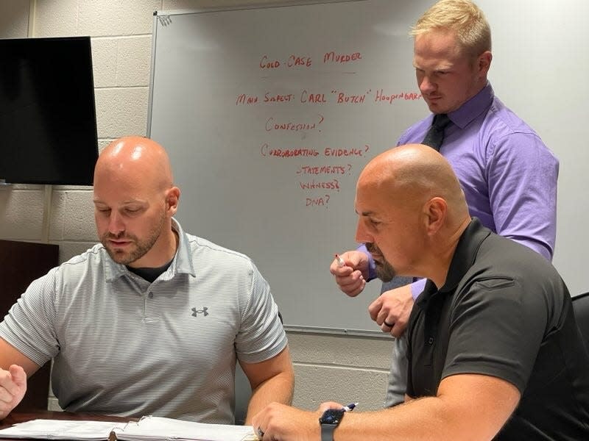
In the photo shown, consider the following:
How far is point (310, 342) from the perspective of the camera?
2.97 meters

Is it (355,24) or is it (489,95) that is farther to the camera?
(355,24)

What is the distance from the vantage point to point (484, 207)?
5.94 feet

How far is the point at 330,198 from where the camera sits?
2.96 metres

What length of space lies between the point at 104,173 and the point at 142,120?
5.10 ft

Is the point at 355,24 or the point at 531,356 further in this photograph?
the point at 355,24

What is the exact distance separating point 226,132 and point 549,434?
85.4 inches

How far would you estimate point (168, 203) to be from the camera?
6.21 feet

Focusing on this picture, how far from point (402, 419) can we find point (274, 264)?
1952mm

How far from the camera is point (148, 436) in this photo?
1256 millimetres

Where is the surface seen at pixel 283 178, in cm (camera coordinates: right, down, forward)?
(-5, -17, 304)

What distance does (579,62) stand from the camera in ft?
8.78

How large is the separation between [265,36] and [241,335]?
1.66 metres

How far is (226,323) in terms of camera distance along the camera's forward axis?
179 centimetres

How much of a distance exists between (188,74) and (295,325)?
1169 mm

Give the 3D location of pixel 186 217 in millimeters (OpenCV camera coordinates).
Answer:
(-457, -11, 3188)

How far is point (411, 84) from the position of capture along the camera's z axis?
2.89 meters

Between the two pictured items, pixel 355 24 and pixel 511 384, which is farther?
pixel 355 24

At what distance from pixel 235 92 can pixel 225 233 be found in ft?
1.95

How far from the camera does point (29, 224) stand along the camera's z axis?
340 centimetres

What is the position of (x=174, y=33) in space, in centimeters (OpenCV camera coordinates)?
(-52, -81, 327)

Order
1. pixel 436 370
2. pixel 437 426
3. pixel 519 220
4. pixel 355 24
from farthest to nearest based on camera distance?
pixel 355 24
pixel 519 220
pixel 436 370
pixel 437 426

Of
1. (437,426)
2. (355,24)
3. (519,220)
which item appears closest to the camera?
(437,426)
